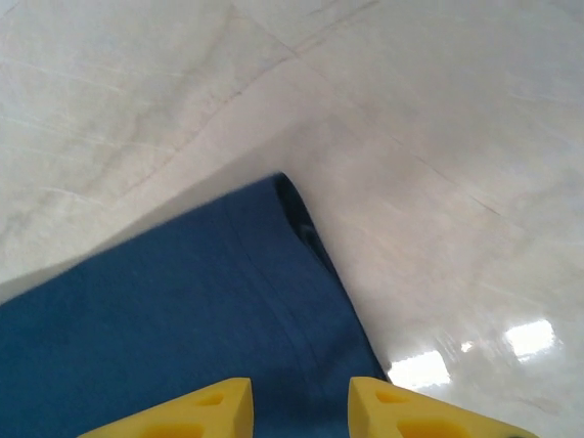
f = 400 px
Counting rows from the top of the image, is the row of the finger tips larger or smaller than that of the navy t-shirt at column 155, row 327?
larger
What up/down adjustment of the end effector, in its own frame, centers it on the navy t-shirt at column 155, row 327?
down: 3.1 centimeters
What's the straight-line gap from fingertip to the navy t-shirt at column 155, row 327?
9.3 centimeters
